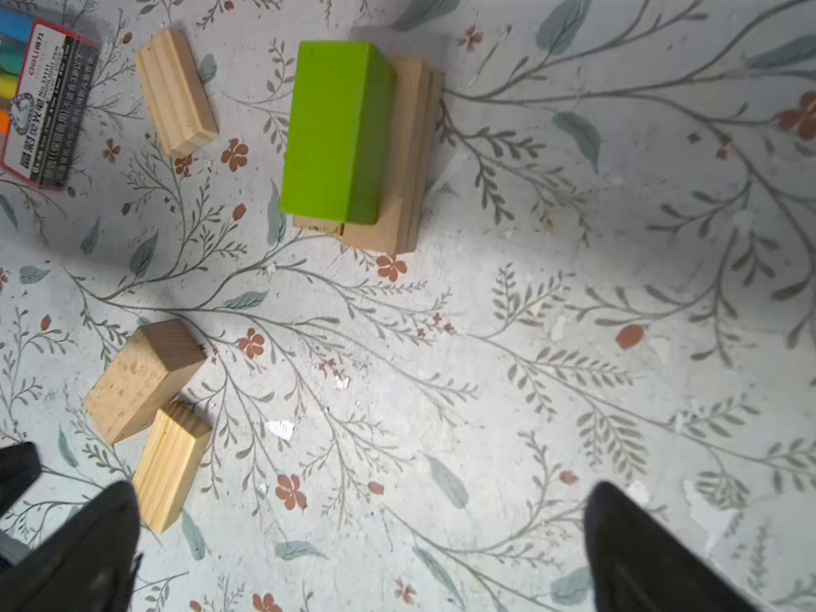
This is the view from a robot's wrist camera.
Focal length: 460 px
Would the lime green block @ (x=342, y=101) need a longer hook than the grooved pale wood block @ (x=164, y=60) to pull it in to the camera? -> no
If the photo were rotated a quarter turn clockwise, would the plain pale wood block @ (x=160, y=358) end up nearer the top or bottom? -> top
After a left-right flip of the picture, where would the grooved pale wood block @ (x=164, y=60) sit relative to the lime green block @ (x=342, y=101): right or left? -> right
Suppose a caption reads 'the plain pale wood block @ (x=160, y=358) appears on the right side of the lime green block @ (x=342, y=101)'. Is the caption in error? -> yes
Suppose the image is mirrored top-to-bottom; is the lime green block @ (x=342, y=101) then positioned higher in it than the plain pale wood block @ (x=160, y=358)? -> no
